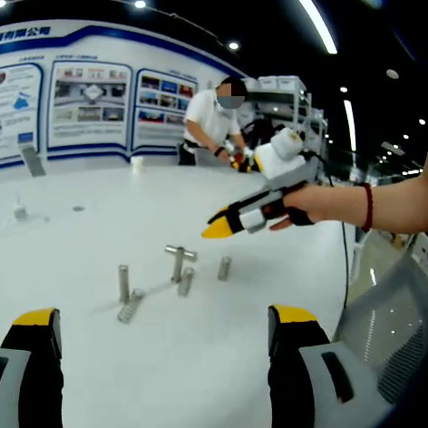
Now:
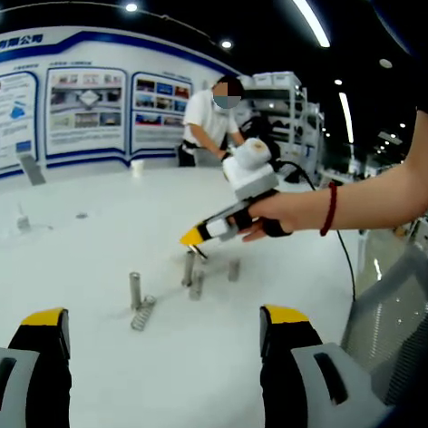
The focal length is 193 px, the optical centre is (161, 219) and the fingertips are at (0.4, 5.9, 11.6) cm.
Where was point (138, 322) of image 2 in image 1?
[125, 314]
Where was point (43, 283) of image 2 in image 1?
[36, 274]
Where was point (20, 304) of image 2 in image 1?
[12, 294]
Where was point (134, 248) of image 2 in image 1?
[126, 243]
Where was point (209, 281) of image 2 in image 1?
[199, 279]
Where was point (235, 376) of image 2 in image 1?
[227, 376]
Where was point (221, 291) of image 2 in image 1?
[210, 289]
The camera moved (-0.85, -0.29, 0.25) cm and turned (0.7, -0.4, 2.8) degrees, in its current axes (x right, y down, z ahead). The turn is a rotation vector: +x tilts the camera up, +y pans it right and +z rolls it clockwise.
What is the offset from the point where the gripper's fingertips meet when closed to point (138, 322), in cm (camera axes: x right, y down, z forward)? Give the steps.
Match in image 1: (125, 314)
Lens distortion: too large to triangulate
Depth by eye ≈ 20.8 cm
Right of the camera ≈ -2.7 cm
Down from the camera ≈ 12.4 cm
From the fingertips = (right, down, depth) - fingertips = (-2.7, 12.4, 20.8) - (0.4, 5.9, 11.6) = (-3.1, 6.5, 9.2) cm
Between the fingers? no
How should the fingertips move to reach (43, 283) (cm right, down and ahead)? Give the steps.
Match in image 1: (36, 274)
Lens distortion: too large to triangulate
Depth by eye ≈ 25.6 cm
Right of the camera ≈ -18.9 cm
Down from the camera ≈ 10.3 cm
From the fingertips = (right, down, depth) - fingertips = (-18.9, 10.3, 25.6) - (0.4, 5.9, 11.6) = (-19.3, 4.4, 14.0) cm
Between the fingers? no
